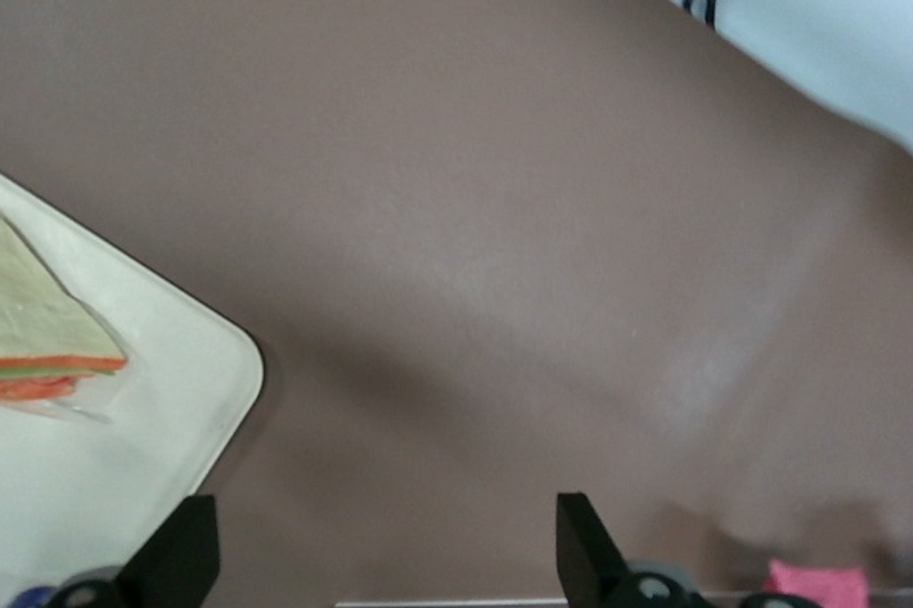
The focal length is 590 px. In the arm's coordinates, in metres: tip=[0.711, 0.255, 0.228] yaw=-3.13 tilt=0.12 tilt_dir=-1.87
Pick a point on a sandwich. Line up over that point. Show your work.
Sandwich: pixel (16, 339)
Going straight down, the gripper lands at: (404, 373)
Offset right in the image ≈ -0.251 m
Offset up in the image ≈ 0.029 m
Image right, in the arm's axes = (cos(yaw), sin(yaw)) = (cos(-3.13), sin(-3.13)) = (-1.000, -0.012)
Image up, in the arm's axes = (-sin(yaw), cos(yaw)) = (0.012, -1.000)
Move = offset right × image right + offset up × image up = -0.251 × (-1.000, -0.012) + 0.029 × (0.012, -1.000) = (0.251, -0.026) m
Goal = tip + move = (0.711, 0.255) + (0.251, -0.026) = (0.962, 0.229) m
Distance to move = √(0.251² + (-0.026)²) = 0.252 m
Lined up already (within 0.02 m)? 0.252 ≥ 0.02, so no
